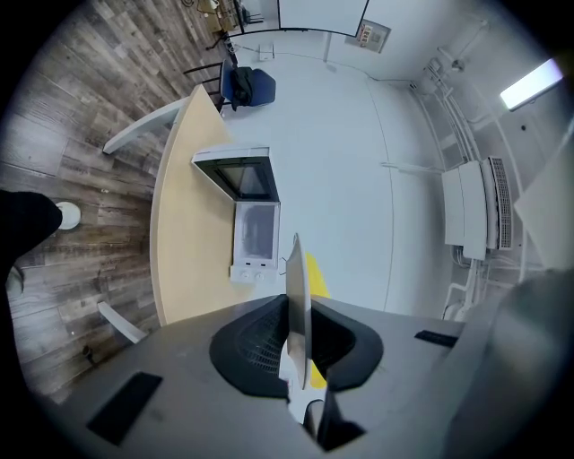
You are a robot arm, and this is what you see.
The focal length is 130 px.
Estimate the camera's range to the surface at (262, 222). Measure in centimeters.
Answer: About 64.6 centimeters
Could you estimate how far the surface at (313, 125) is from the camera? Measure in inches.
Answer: About 46.0 inches
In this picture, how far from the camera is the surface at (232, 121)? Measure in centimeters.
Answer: About 116.8 centimeters
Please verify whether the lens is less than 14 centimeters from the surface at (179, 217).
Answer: No
